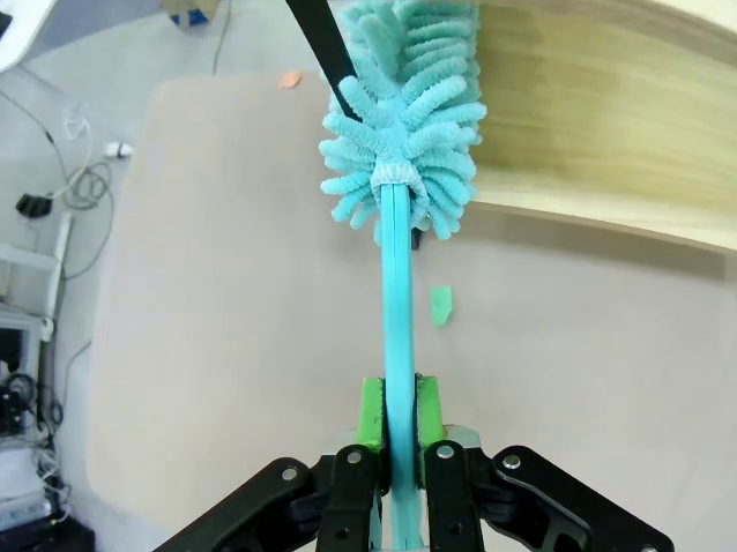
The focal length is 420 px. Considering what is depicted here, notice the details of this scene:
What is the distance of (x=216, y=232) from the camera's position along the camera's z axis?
460 millimetres

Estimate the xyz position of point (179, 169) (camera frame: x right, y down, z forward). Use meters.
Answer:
(-0.239, -0.136, 0.484)

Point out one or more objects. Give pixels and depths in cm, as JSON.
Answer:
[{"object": "teal fluffy duster", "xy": [403, 114], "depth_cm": 13.8}]

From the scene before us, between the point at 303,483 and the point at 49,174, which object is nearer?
the point at 303,483

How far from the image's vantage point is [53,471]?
138.8 cm

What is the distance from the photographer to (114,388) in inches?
18.22

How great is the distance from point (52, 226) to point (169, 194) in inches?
68.18

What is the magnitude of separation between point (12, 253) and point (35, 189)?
2.047 ft

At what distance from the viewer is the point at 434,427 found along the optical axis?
0.116 meters

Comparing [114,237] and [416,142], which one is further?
[114,237]

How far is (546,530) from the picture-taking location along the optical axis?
8.3cm

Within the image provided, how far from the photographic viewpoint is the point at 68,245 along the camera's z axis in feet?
5.198

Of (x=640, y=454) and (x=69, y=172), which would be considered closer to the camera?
(x=640, y=454)

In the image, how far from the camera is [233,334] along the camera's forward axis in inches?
17.33

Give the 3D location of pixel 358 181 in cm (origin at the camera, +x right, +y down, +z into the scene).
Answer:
(-0.3, -3.3, 14.6)

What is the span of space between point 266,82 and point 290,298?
0.897ft

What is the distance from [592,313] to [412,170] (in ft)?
1.062

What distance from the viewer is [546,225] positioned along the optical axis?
0.396 metres
